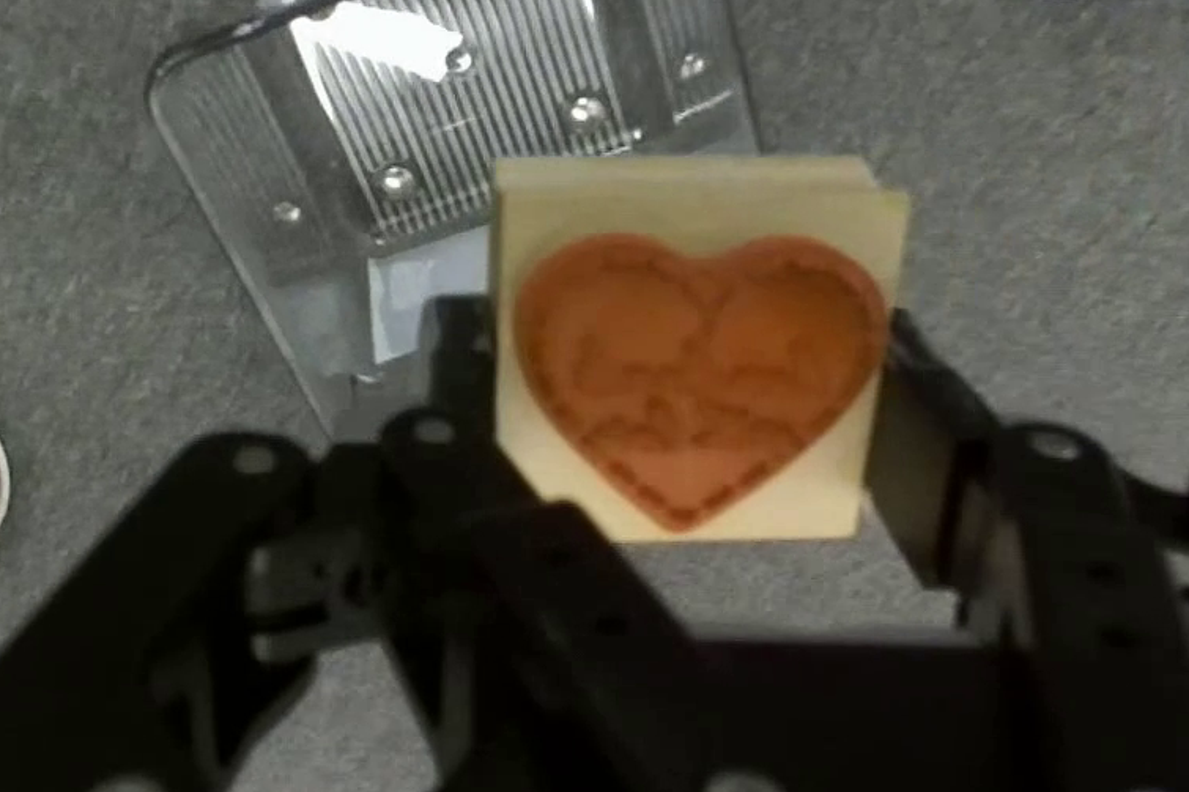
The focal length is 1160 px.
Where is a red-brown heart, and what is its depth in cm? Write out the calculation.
Position in the image: (698, 358)
Edge pixels: (563, 435), (828, 246)
Span in the image = sqrt((828 - 563)**2 + (435 - 246)**2) = 325 px
Real span ~ 4.0 cm
Distance from the camera = focal length * real span / span in the image = 1160 * 4.0 / 325 = 14.3 cm
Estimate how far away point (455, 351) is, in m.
0.145
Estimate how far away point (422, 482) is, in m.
0.115
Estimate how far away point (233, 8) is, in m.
0.274
